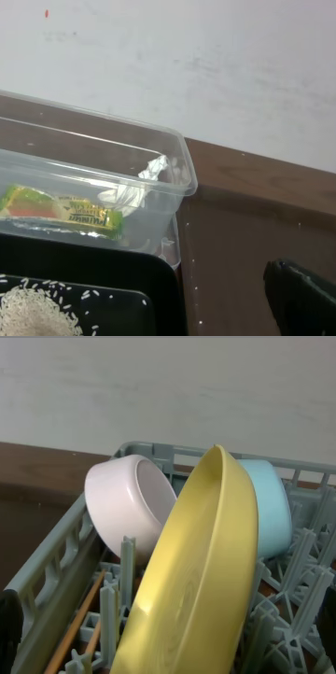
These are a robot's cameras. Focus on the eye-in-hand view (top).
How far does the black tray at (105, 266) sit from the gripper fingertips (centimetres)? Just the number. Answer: 18.8
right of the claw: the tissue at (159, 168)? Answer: yes
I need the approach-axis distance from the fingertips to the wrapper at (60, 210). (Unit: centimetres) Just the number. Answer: 17.5
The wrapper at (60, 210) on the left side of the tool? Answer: yes
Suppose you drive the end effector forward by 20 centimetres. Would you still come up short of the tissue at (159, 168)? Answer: yes
